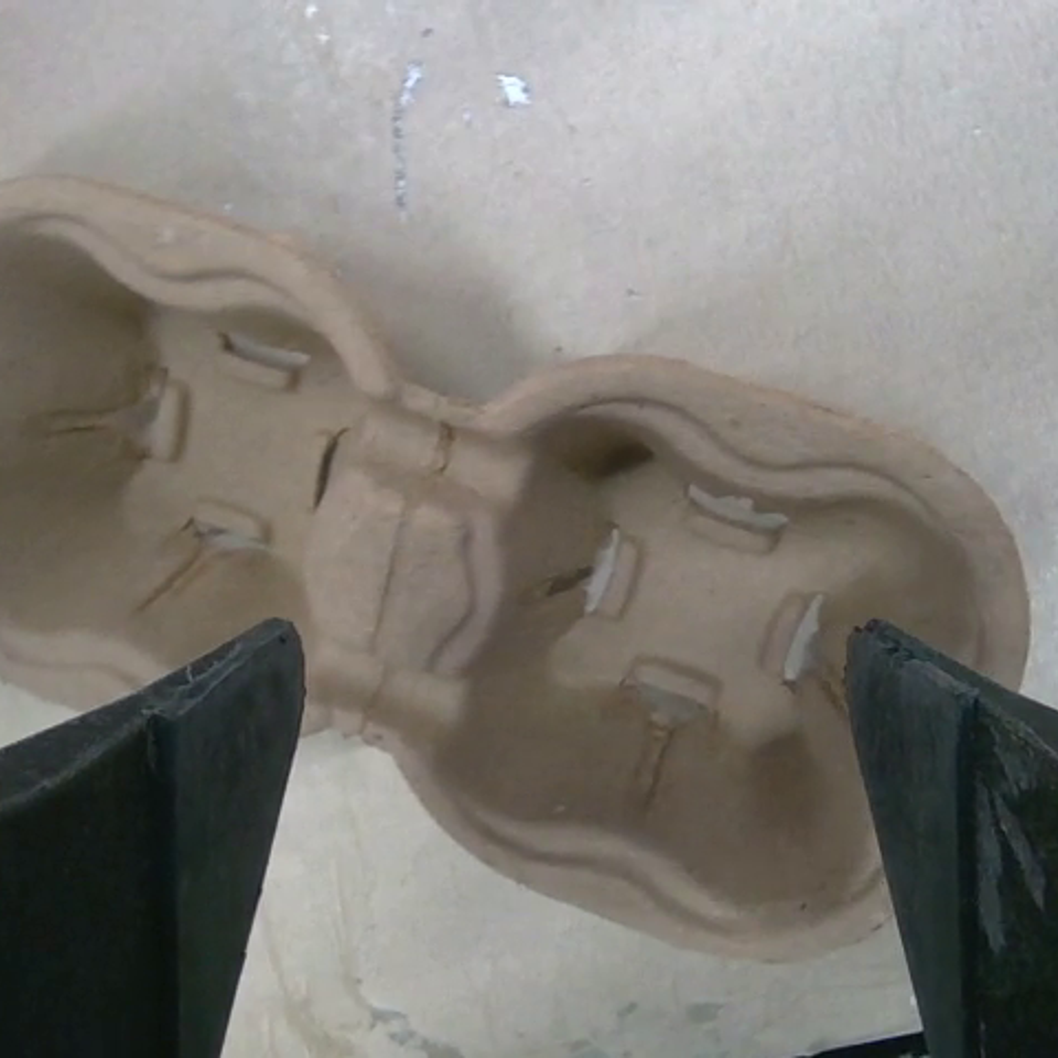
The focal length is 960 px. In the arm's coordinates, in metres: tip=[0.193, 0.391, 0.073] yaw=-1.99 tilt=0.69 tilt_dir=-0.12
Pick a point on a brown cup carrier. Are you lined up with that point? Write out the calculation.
Brown cup carrier: pixel (576, 567)
Where the gripper would land, going straight down: (643, 550)
Offset right in the image: about -0.012 m
Offset up in the image: about -0.001 m
Image right, in the arm's axes = (cos(yaw), sin(yaw)) = (cos(-1.99), sin(-1.99)) = (-0.407, -0.913)
Image up, in the arm's axes = (-sin(yaw), cos(yaw)) = (0.913, -0.407)
Move = offset right * image right + offset up * image up = -0.012 * (-0.407, -0.913) + (-0.001) * (0.913, -0.407) = (0.004, 0.011) m
Target = tip + move = (0.193, 0.391) + (0.004, 0.011) = (0.197, 0.402) m
Distance to move = sqrt(0.004^2 + 0.011^2) = 0.012 m
Lined up (within 0.02 m)? 0.012 < 0.02, so yes
